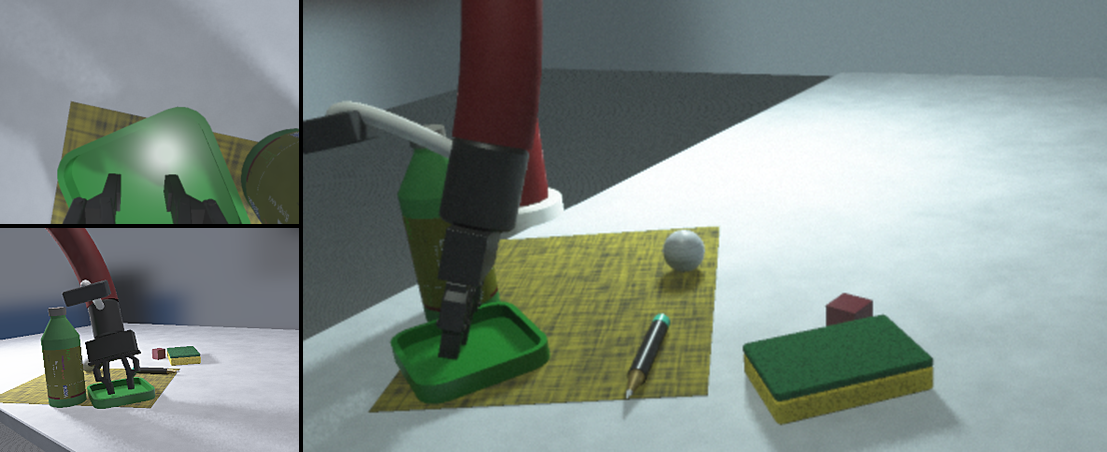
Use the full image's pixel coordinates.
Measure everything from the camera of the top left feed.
At what distance from the camera does the tray seen at (147, 173) appear? No need to be exact. Write numbers in words.

eighteen centimetres

